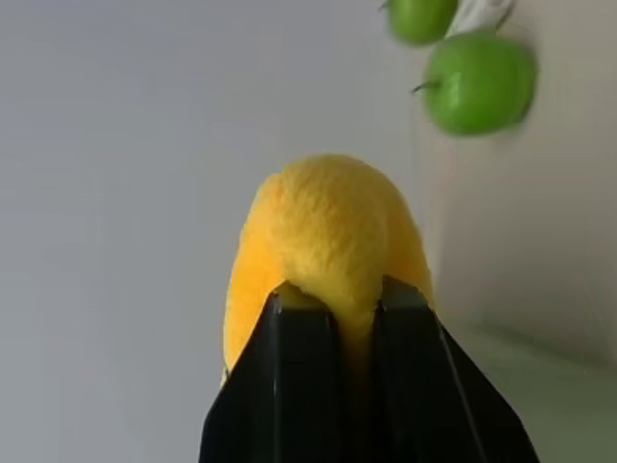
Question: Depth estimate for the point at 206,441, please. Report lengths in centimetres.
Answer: 6.5 cm

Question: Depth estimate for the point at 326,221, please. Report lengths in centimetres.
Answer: 8.4 cm

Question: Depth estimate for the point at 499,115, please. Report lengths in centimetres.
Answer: 40.8 cm

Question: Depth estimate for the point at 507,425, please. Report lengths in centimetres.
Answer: 6.8 cm

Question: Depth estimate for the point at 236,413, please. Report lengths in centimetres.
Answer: 6.7 cm

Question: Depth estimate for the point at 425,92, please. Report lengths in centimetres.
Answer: 43.3 cm

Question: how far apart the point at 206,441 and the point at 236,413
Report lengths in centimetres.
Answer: 0.4 cm

